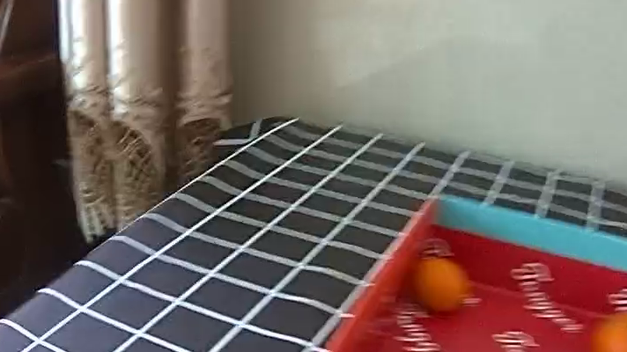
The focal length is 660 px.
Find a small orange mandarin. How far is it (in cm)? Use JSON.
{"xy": [438, 281], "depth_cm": 38.3}
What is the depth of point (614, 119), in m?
0.59
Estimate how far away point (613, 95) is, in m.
0.58
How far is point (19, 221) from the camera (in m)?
0.75
